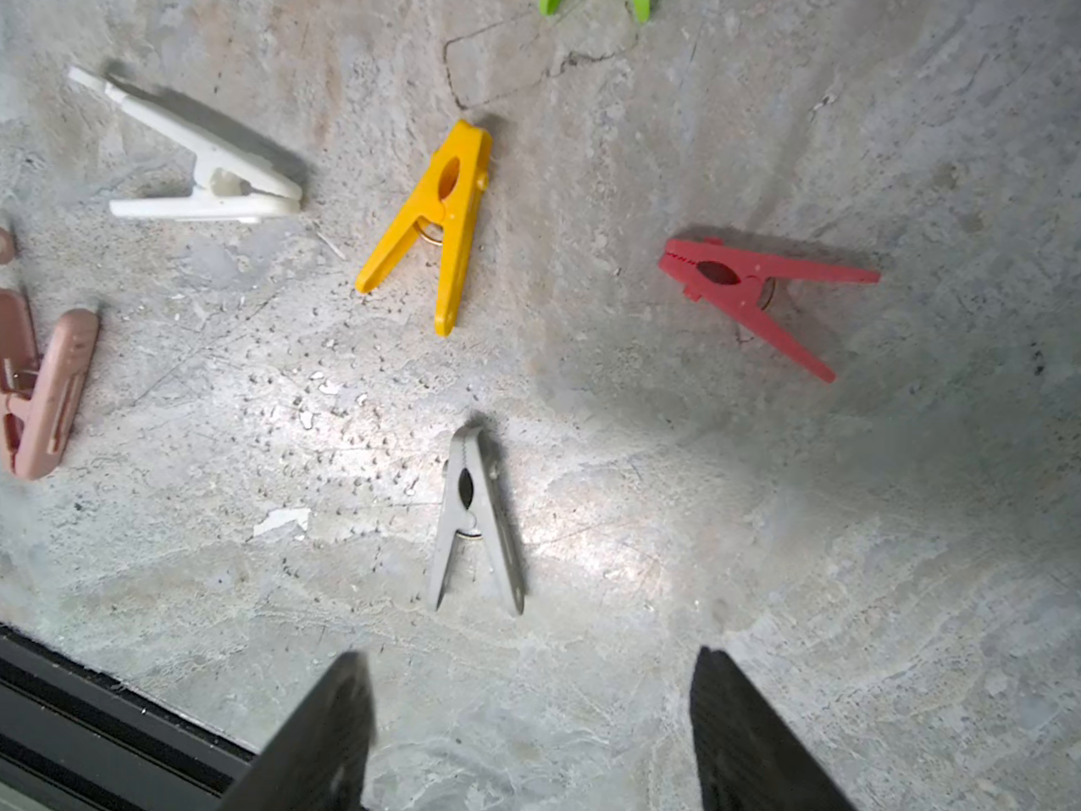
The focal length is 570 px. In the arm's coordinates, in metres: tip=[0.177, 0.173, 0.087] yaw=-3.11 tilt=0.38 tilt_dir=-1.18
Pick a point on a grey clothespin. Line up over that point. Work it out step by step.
Grey clothespin: pixel (475, 522)
Where the gripper would land: (562, 500)
Gap right in the picture ≈ -0.027 m
Gap up in the picture ≈ -0.006 m
Picture right, in the arm's axes = (cos(yaw), sin(yaw)) = (cos(-3.11), sin(-3.11)) = (-1.000, -0.032)
Picture up, in the arm's axes = (-sin(yaw), cos(yaw)) = (0.032, -1.000)
Move = gap right × picture right + gap up × picture up = -0.027 × (-1.000, -0.032) + (-0.006) × (0.032, -1.000) = (0.027, 0.007) m
Target = tip + move = (0.177, 0.173) + (0.027, 0.007) = (0.204, 0.180) m
Distance to move = √(0.027² + 0.007²) = 0.028 m
Lined up before moving (within 0.02 m)? 0.028 ≥ 0.02, so no
